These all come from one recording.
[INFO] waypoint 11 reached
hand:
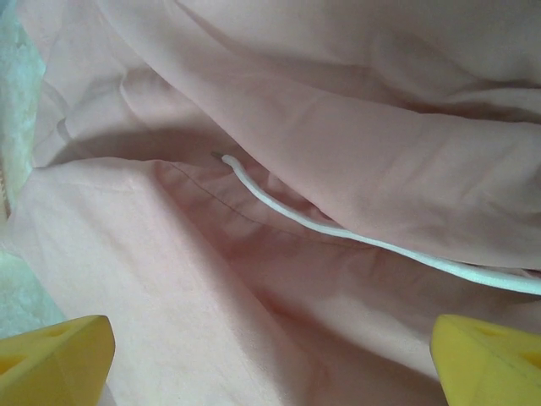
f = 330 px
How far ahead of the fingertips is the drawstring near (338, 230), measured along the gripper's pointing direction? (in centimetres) approximately 6.8 centimeters
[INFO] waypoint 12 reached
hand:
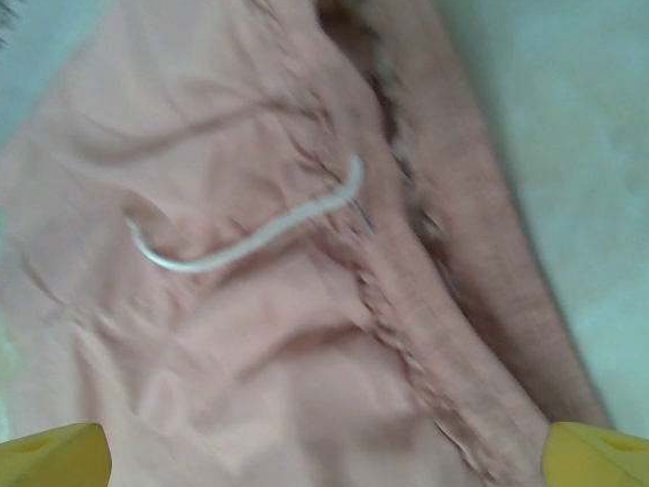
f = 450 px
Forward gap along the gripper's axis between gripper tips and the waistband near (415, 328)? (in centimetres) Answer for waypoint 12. approximately 9.9 centimeters
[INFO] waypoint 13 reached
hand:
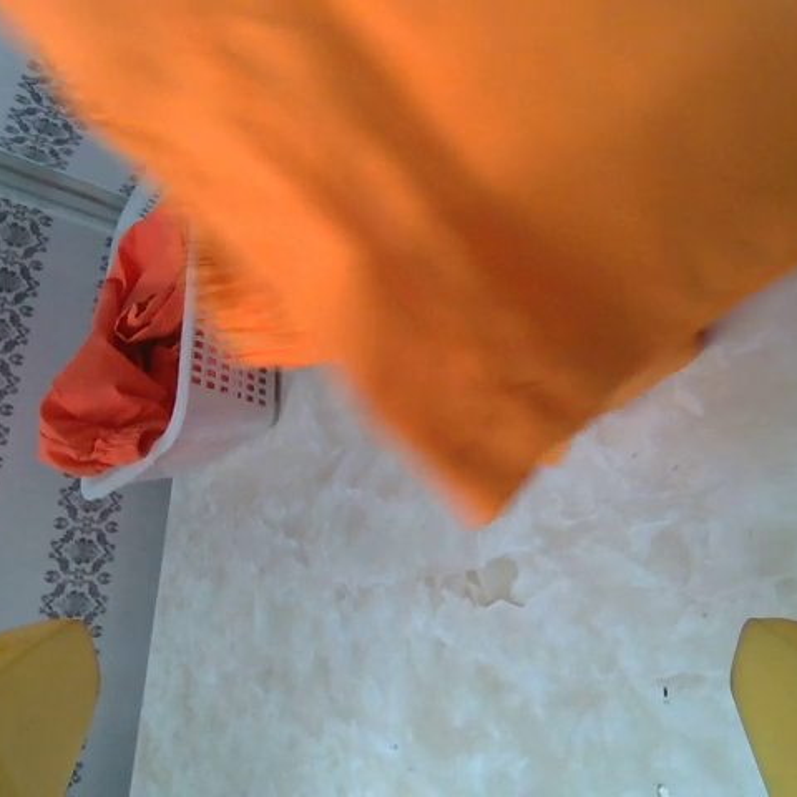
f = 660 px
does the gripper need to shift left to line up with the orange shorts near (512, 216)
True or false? false
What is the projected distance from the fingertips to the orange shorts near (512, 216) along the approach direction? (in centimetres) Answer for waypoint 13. approximately 9.9 centimeters
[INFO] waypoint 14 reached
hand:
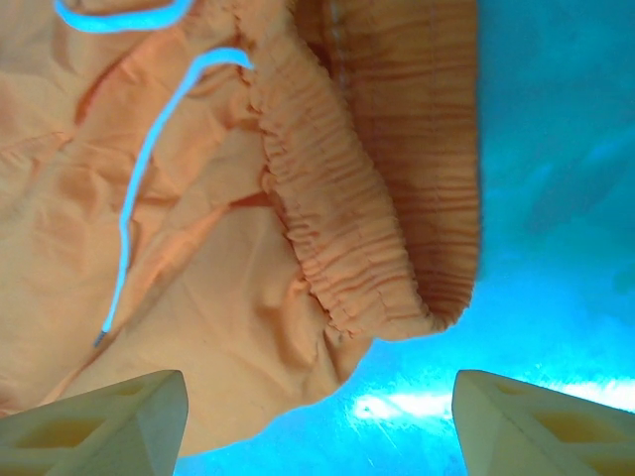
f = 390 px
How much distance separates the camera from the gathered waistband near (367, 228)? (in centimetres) approximately 12.2 centimeters
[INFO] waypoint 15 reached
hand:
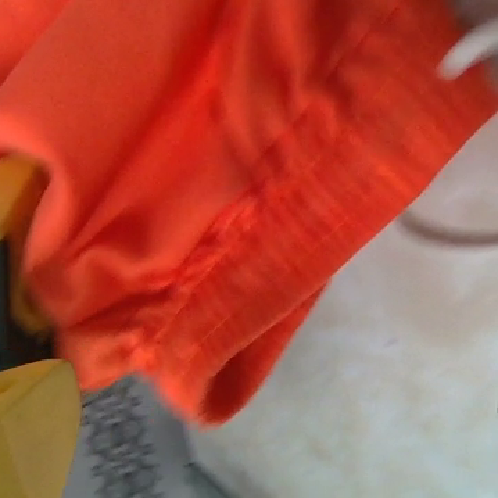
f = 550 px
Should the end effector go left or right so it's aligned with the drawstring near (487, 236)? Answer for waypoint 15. right
